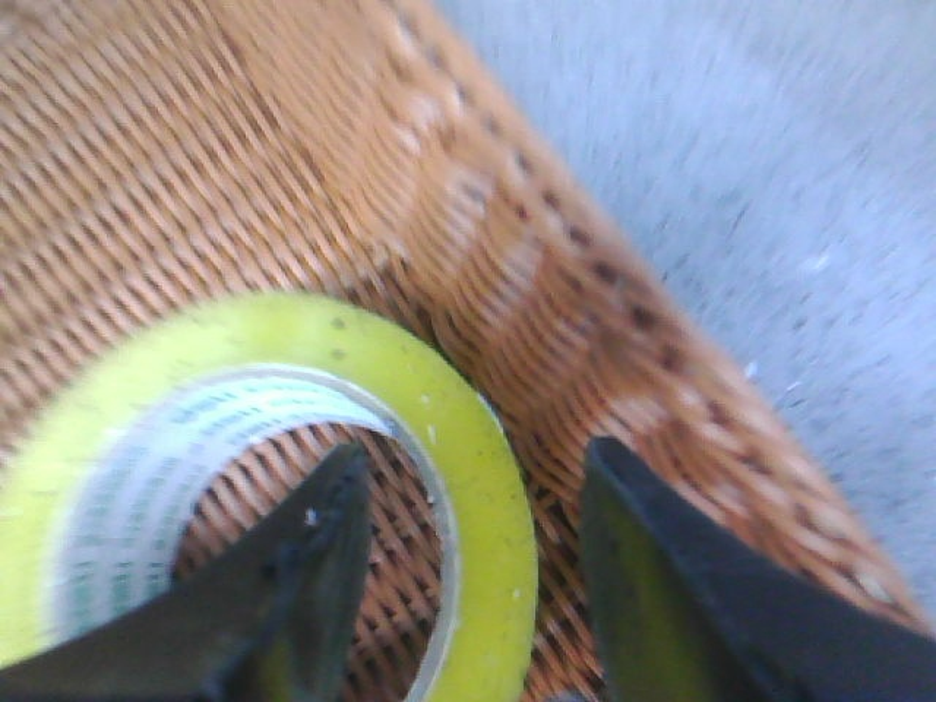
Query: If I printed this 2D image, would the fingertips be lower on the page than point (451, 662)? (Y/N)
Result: N
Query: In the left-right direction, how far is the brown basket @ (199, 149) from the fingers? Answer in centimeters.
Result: 7.8 cm to the left
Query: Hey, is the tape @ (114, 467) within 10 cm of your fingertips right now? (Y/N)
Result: Y
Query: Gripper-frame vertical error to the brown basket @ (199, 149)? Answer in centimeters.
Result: 4.4 cm up
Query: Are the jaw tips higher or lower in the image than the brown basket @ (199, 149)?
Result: lower
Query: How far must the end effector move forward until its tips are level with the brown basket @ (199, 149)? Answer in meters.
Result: 0.124 m
